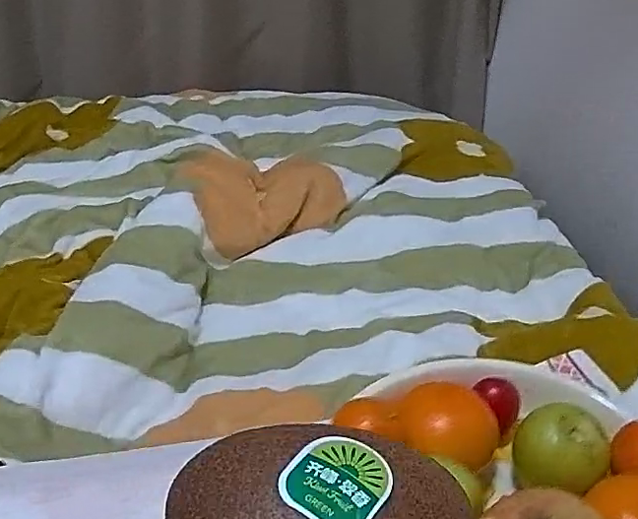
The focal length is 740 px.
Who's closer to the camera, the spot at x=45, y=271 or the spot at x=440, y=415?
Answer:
the spot at x=440, y=415
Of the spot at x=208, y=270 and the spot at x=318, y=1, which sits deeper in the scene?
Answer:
the spot at x=318, y=1
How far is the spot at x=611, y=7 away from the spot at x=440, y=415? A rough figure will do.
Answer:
89 centimeters
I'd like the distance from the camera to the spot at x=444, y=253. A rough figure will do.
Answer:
89 centimeters
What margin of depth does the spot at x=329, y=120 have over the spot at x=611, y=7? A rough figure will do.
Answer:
21 centimeters
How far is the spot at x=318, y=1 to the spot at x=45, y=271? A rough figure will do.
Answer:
86 centimeters
